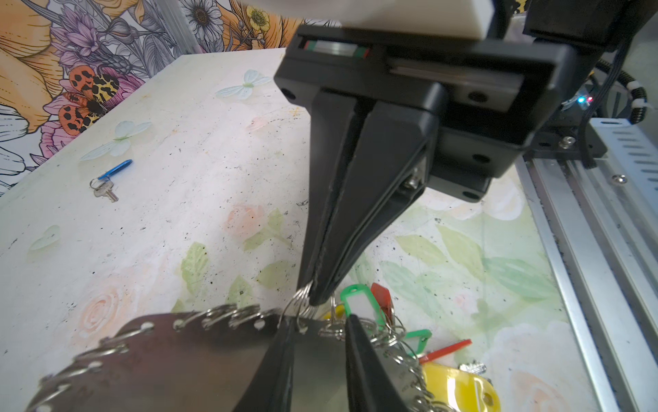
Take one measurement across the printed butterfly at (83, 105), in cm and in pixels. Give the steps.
True size ≈ 13.2 cm
Edge pixels: (72, 135), (96, 74)
Apparent size = √((96 - 72)² + (135 - 74)²) = 66 px
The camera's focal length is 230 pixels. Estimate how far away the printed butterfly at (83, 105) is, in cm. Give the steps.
Depth = focal length · true size / apparent size = 230 · 13.2 / 66 = 46.0 cm
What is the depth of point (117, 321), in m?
0.210
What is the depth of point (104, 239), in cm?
27.3
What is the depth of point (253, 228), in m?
0.251
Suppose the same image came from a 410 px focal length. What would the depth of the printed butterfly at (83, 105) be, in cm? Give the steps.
Depth = focal length · true size / apparent size = 410 · 13.2 / 66 = 82.0 cm
